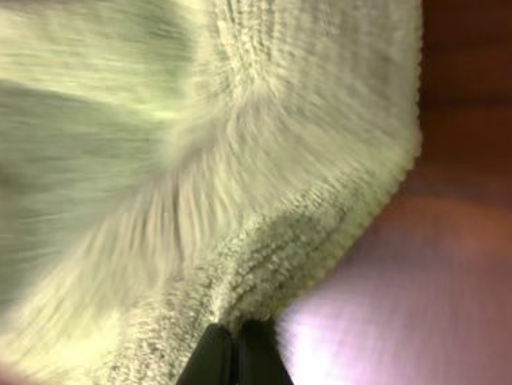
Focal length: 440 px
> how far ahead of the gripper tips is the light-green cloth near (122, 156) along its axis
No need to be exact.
4 inches.
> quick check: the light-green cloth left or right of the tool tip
Left.
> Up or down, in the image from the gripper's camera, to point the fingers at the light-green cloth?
Up.
